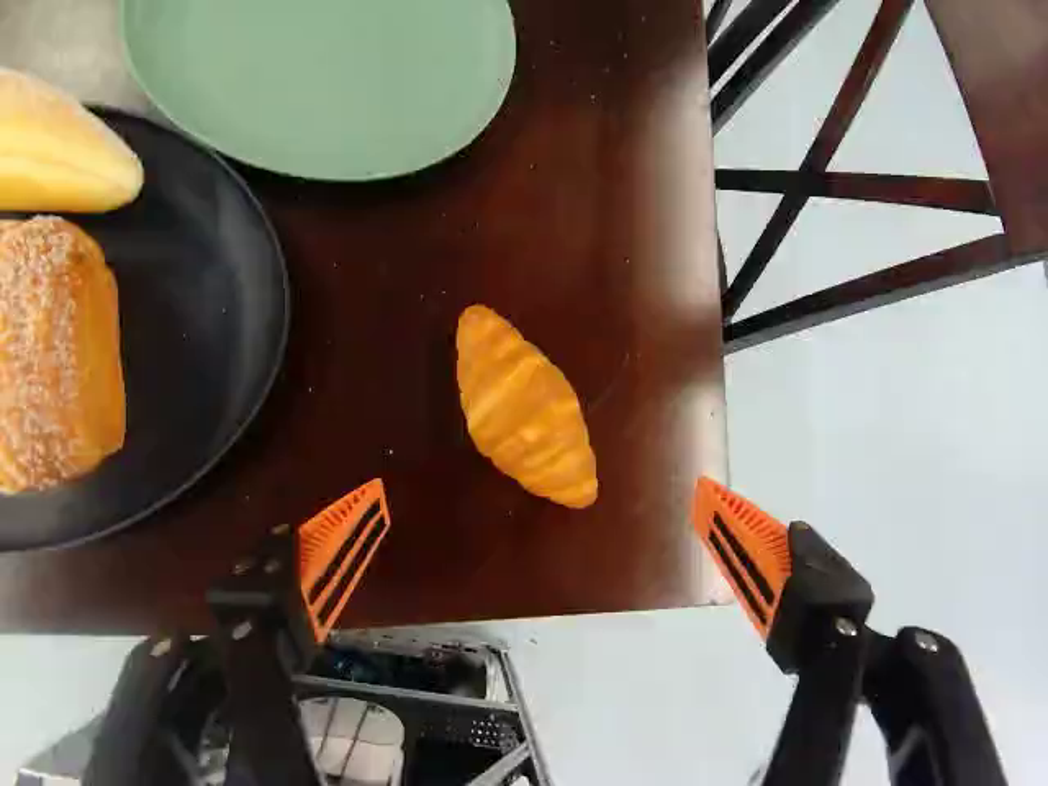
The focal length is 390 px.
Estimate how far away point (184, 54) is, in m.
0.23
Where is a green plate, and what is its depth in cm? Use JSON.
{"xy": [307, 89], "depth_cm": 24.7}
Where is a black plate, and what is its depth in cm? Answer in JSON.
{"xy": [194, 257], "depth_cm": 23.6}
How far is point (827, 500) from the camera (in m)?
1.15
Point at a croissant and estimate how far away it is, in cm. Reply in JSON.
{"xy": [521, 410], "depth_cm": 22.1}
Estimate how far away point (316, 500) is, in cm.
23.1
